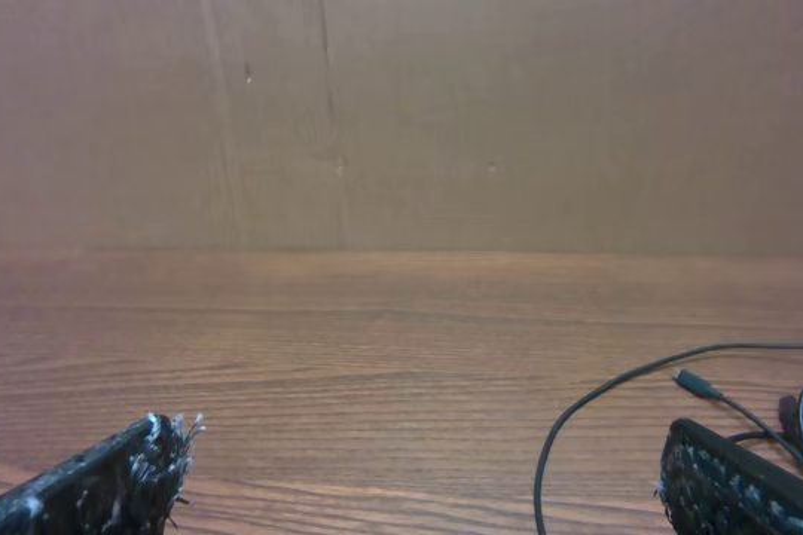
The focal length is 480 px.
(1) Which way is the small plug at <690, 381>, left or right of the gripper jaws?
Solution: From what I can see, right.
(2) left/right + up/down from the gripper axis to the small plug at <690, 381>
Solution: Move the gripper 205 mm to the right and 171 mm down.
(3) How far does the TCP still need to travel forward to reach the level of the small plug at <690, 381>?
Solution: Roughly 238 mm.
